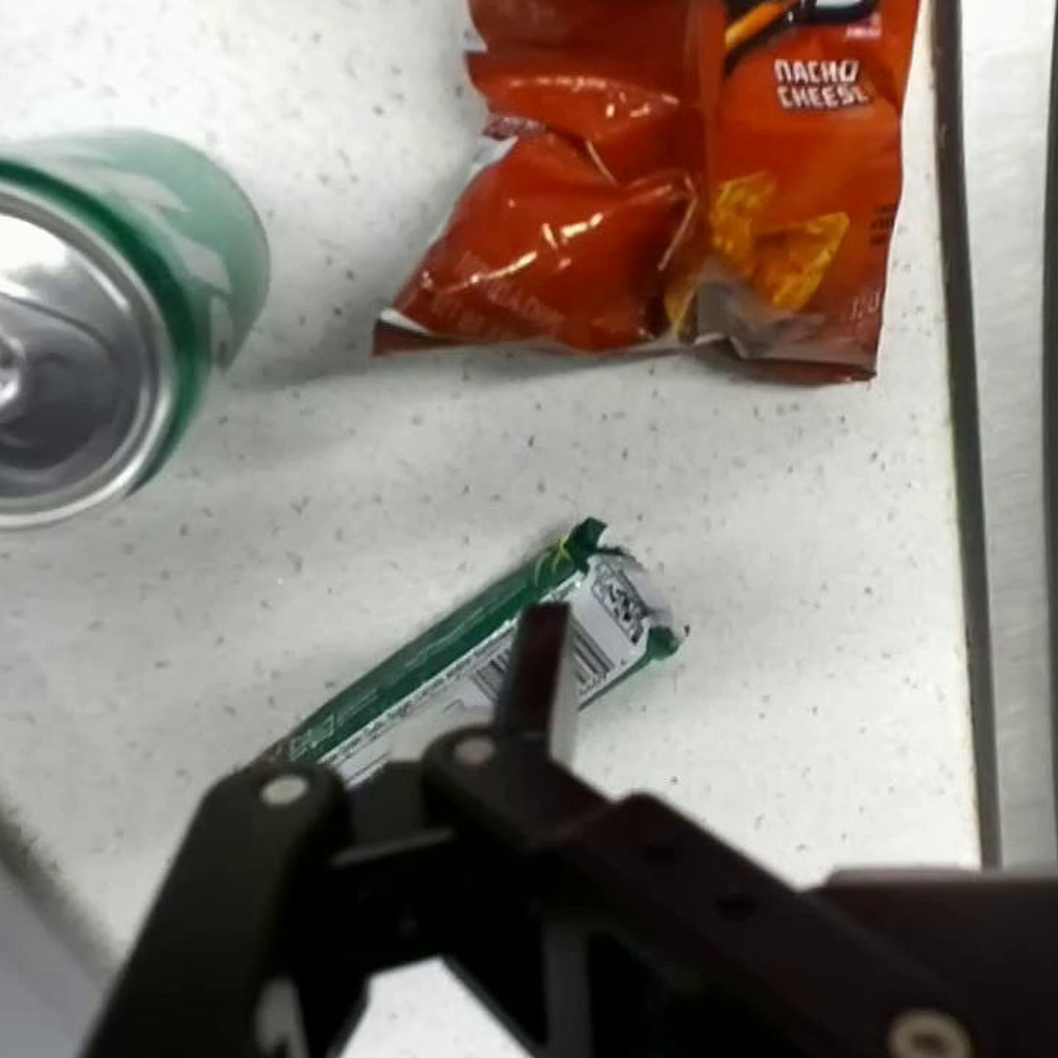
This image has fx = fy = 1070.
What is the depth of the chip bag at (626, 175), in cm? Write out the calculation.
Real size ~ 9.1 cm
Opposite edges: (474, 166), (898, 192)
Size in the image = sqrt((898 - 474)**2 + (192 - 166)**2) = 425 px
Distance = focal length * real size / size in the image = 1070 * 9.1 / 425 = 22.9 cm
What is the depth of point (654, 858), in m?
0.088
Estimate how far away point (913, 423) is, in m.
0.311
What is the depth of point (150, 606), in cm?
28.0
